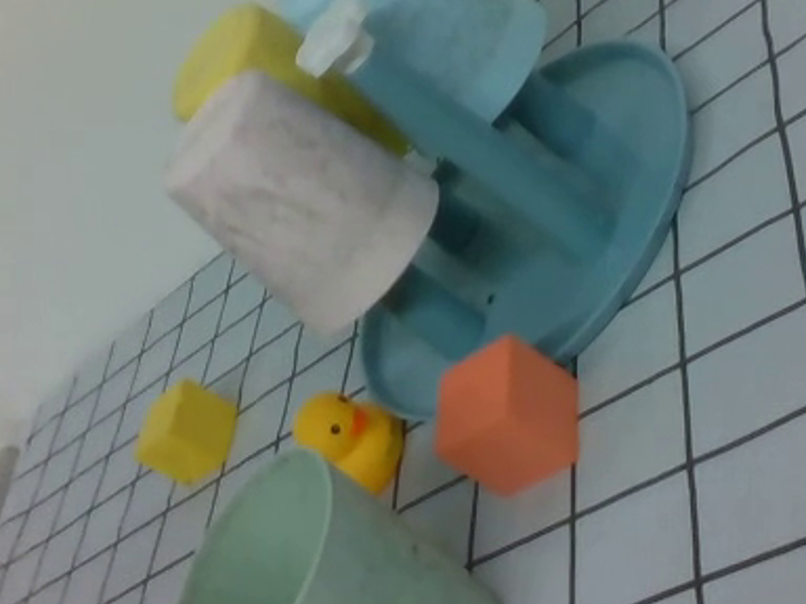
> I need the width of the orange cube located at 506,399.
0.047 metres
